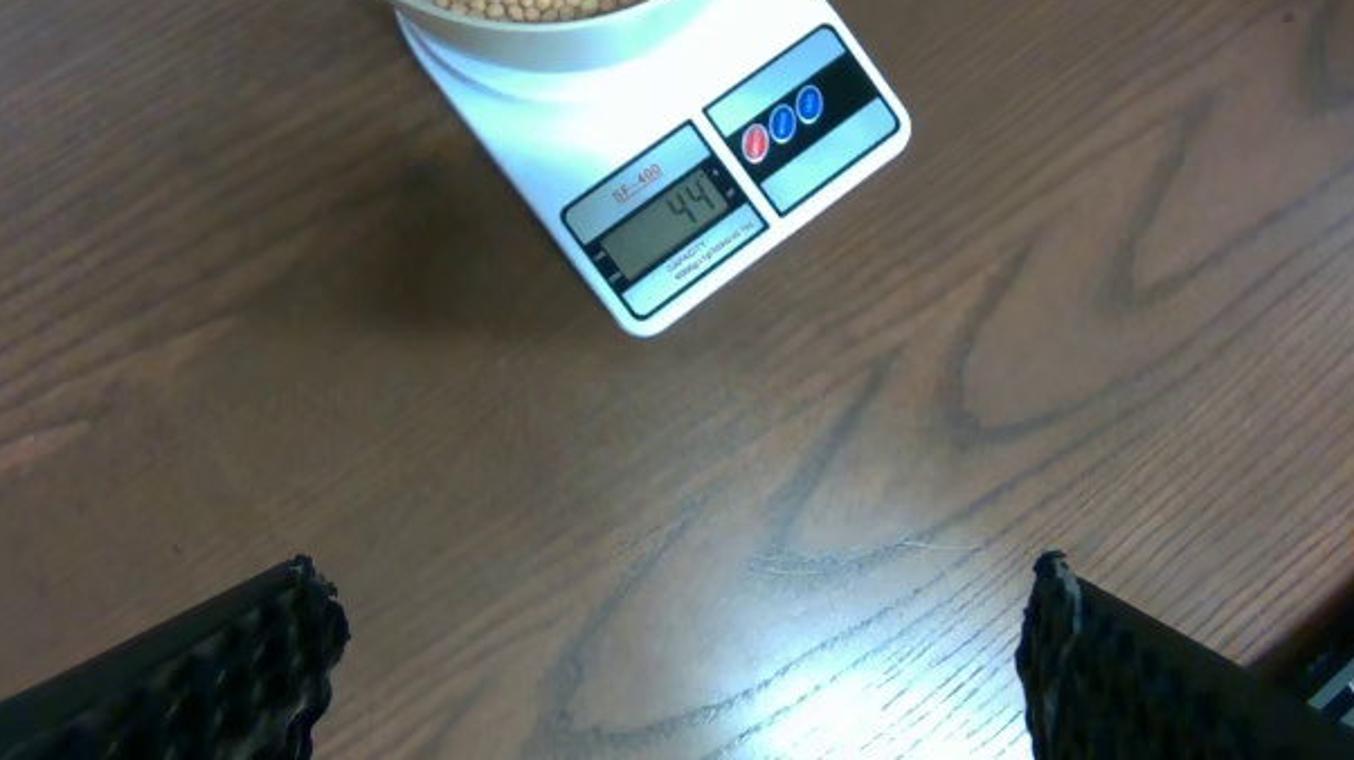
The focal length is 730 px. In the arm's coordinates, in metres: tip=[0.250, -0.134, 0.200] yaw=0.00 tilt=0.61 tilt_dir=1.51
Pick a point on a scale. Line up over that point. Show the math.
Scale: pixel (678, 154)
Where the gripper would land: (663, 515)
Error right in the image ≈ 0.003 m
Error up in the image ≈ 0.146 m
Image right, in the arm's axes = (cos(yaw), sin(yaw)) = (cos(0.00), sin(0.00)) = (1.000, 0.000)
Image up, in the arm's axes = (-sin(yaw), cos(yaw)) = (0.000, 1.000)
Move = error right * image right + error up * image up = 0.003 * (1.000, 0.000) + 0.146 * (0.000, 1.000) = (0.003, 0.146) m
Goal = tip + move = (0.250, -0.134) + (0.003, 0.146) = (0.253, 0.012) m
Length of the move = sqrt(0.003^2 + 0.146^2) = 0.146 m
Lined up to begin with (within 0.02 m)? 0.146 >= 0.02, so no
